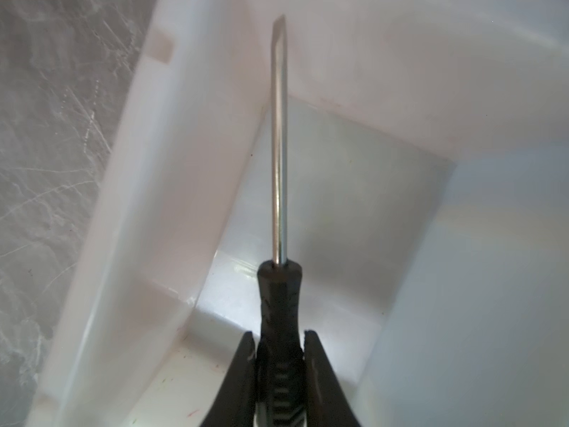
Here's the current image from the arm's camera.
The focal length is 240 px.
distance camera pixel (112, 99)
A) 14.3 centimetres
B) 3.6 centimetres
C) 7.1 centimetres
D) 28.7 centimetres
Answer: A)
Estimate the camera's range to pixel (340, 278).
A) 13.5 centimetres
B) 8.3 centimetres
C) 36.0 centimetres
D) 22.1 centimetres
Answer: A)
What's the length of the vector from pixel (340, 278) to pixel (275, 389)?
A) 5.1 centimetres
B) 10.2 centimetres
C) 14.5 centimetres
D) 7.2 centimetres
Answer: D)
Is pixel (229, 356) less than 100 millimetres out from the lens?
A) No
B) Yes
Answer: A)
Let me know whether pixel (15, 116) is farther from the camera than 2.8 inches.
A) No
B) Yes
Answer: B)
